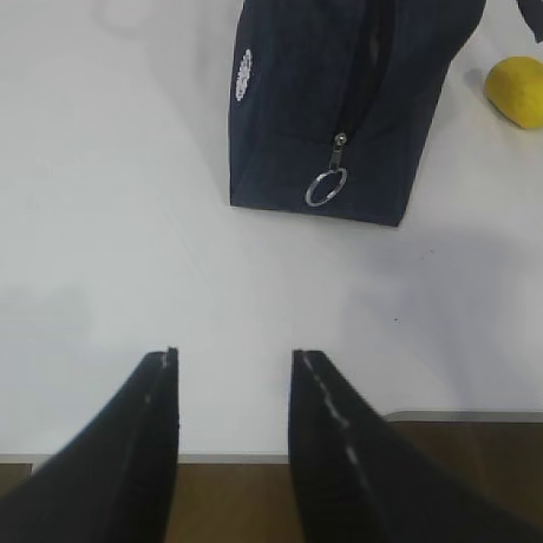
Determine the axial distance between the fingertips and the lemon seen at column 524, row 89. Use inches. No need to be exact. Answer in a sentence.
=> In the gripper's forward direction, the gap from the tips to the lemon seen at column 524, row 89 measures 12 in.
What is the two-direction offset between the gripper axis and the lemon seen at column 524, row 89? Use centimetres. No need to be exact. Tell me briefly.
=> The gripper should go 20 cm right and 3 cm up.
